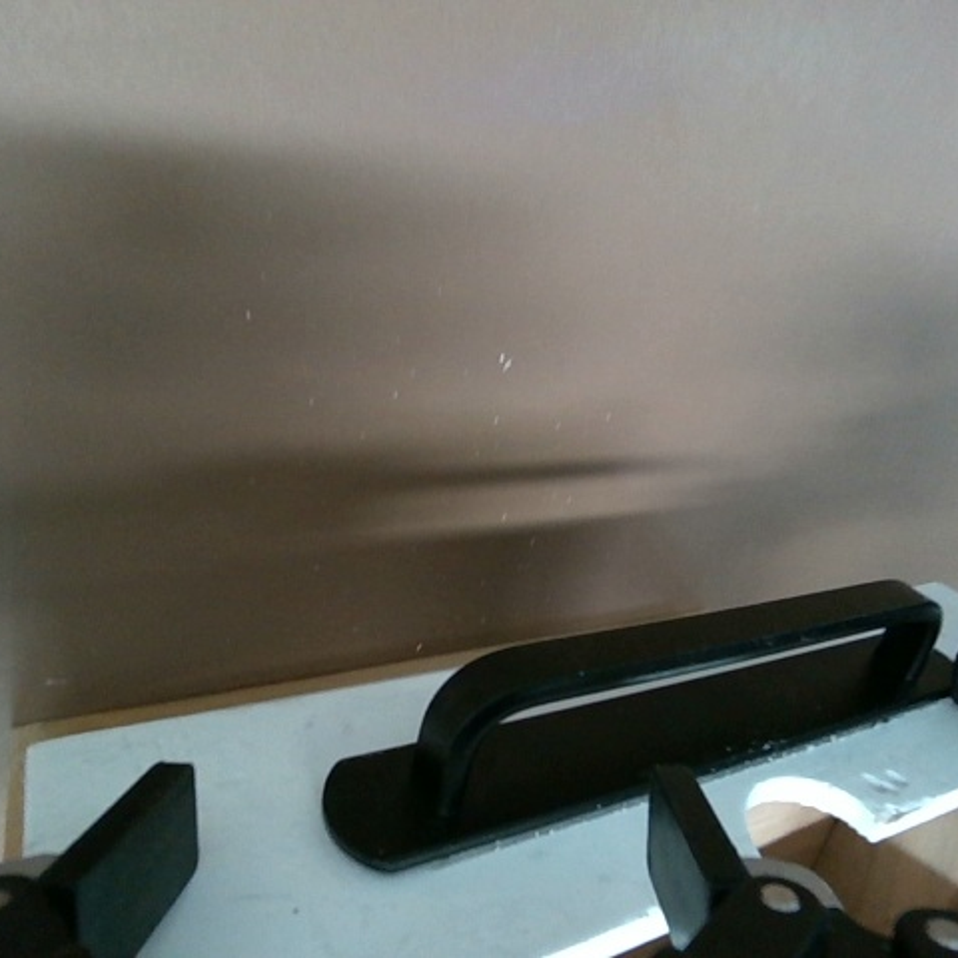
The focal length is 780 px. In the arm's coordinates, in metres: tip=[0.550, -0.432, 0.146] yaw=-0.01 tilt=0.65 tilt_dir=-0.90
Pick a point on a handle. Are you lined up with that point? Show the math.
Handle: pixel (501, 683)
Going straight down, the gripper lands at: (256, 454)
Error right in the image ≈ 0.034 m
Error up in the image ≈ -0.015 m
Image right, in the arm's axes = (cos(yaw), sin(yaw)) = (cos(-0.01), sin(-0.01)) = (1.000, -0.010)
Image up, in the arm's axes = (-sin(yaw), cos(yaw)) = (0.010, 1.000)
Move = error right · image right + error up · image up = 0.034 · (1.000, -0.010) + (-0.015) · (0.010, 1.000) = (0.034, -0.015) m
Target = tip + move = (0.550, -0.432) + (0.034, -0.015) = (0.584, -0.447) m
Length of the move = √(0.034² + (-0.015)²) = 0.037 m
Lined up (within 0.02 m)? 0.037 ≥ 0.02, so no
